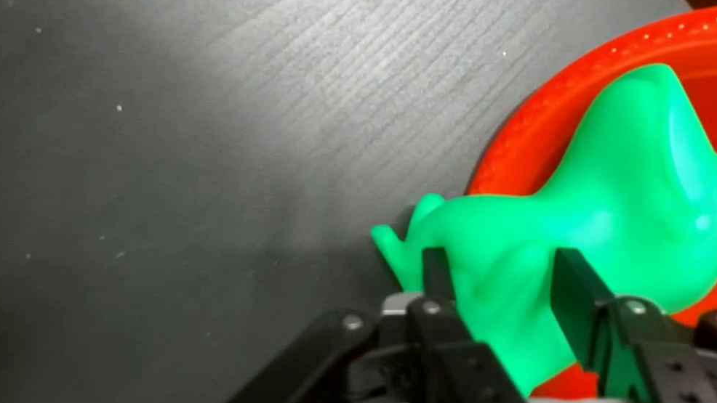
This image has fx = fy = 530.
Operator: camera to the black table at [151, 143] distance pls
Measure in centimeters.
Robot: Its depth is about 21.3 centimeters.
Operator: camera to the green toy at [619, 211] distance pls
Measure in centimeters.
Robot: Its depth is about 16.8 centimeters.
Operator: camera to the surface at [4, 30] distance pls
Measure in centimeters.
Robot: Its depth is about 20.7 centimeters.
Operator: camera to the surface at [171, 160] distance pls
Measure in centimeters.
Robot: Its depth is about 21.4 centimeters.
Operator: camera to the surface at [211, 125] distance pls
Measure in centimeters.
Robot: Its depth is about 21.4 centimeters.
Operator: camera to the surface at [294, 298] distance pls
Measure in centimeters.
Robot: Its depth is about 22.0 centimeters.
